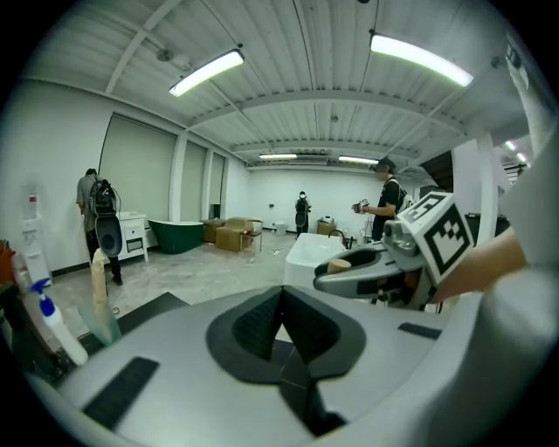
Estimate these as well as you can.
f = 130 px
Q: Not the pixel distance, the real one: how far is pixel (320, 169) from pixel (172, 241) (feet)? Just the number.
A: 13.9
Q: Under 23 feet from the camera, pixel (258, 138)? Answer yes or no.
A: yes
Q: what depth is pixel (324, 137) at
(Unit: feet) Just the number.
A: 8.7
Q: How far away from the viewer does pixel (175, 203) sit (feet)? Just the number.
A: 7.6
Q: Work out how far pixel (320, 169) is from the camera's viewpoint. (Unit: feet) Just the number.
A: 12.8
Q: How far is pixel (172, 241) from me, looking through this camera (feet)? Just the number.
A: 6.2
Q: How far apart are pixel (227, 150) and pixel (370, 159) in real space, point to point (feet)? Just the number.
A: 12.4
